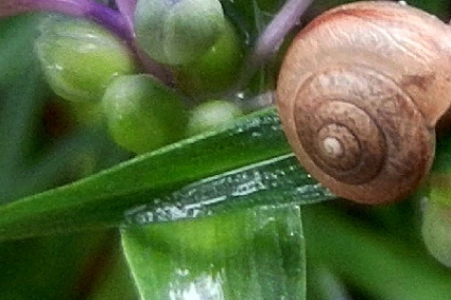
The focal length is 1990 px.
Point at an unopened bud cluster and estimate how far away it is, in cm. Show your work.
Position in the image: (160, 37)
Edges: (53, 90), (232, 32)
Apparent span = √((232 − 53)² + (90 − 32)²) = 188 px
Physical span ≈ 1.5 cm
Distance from the camera = focal length × physical span / apparent span = 1990 × 1.5 / 188 = 15.9 cm
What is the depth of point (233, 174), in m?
0.148
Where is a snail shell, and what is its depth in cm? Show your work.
Position in the image: (368, 98)
Edges: (342, 196), (393, 3)
Apparent span = √((393 − 342)² + (196 − 3)²) = 200 px
Physical span ≈ 1.4 cm
Distance from the camera = focal length × physical span / apparent span = 1990 × 1.4 / 200 = 13.9 cm
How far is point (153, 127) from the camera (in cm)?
15.8
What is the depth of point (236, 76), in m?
0.163
